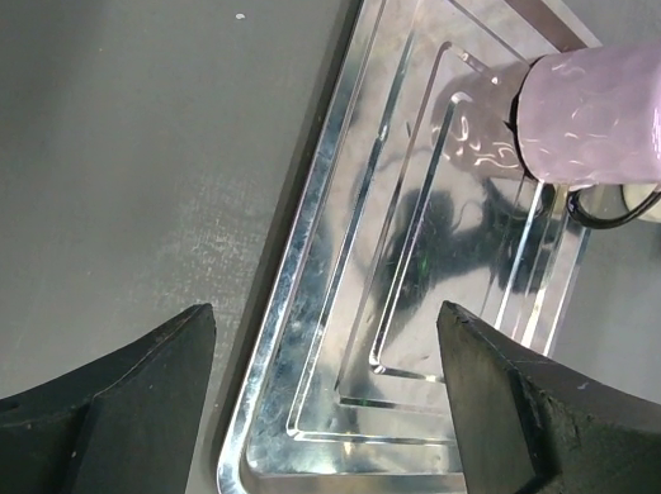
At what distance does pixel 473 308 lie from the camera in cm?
34.2

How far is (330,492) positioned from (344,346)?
3.46 inches

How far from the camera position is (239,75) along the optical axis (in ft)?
0.734

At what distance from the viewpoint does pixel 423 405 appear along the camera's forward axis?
0.329 m

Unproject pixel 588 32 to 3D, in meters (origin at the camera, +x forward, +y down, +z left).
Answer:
(0.350, -0.151, -0.181)

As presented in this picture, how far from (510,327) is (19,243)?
318 mm

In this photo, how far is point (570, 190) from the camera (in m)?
0.362

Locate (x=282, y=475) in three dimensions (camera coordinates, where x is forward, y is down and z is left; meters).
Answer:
(0.271, 0.127, 0.027)

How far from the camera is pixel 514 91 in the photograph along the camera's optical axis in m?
0.329

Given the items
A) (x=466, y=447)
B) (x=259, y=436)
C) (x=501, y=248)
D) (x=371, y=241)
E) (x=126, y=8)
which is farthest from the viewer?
(x=501, y=248)

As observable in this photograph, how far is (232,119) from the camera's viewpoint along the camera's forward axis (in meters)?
0.225

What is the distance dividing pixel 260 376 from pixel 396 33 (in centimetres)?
19.4

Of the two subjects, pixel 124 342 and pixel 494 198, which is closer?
pixel 124 342

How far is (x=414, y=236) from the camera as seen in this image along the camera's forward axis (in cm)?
29.9

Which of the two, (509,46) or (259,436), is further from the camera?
(509,46)

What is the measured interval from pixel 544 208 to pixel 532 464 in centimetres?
32.0

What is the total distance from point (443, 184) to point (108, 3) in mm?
202

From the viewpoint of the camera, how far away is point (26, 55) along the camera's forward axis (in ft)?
0.583

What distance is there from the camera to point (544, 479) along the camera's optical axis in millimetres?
76

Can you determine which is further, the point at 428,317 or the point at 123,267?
the point at 428,317

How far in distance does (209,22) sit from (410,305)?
0.192m

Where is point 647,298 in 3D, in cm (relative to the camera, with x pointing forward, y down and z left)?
(48.8, 5.1, -31.2)

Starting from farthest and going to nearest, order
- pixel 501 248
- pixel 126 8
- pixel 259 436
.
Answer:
pixel 501 248, pixel 259 436, pixel 126 8
